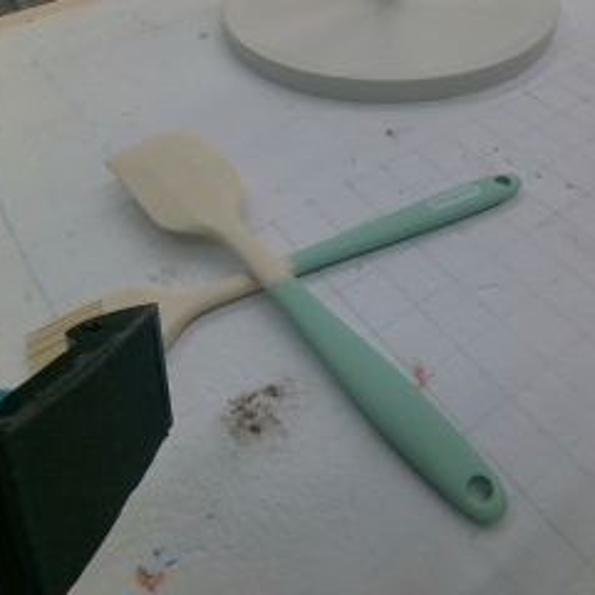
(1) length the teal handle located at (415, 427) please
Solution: Maybe 10.6cm.
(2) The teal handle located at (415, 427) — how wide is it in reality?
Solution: Around 1.8cm, I'd say.
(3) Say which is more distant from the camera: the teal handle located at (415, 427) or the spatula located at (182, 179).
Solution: The spatula is the farther one.
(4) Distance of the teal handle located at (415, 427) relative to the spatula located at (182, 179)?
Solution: Best guess: 13.9cm.
